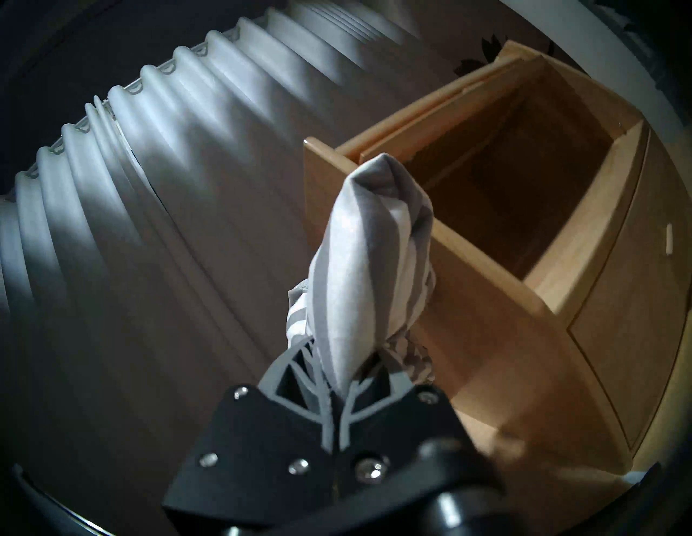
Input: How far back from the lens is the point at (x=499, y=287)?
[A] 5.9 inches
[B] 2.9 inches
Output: [A]
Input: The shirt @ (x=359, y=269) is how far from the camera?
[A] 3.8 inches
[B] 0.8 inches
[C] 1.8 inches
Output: [A]
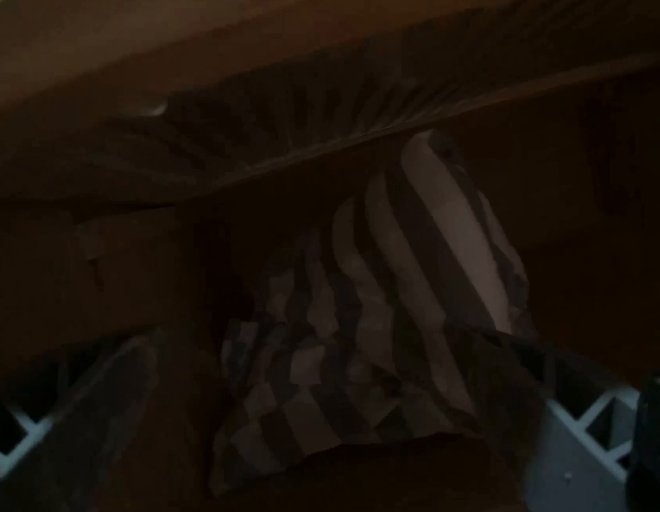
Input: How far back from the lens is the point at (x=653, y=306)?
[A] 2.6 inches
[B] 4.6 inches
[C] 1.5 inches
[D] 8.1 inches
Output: [D]
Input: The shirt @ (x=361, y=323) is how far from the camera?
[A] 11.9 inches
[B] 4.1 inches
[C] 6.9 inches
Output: [C]
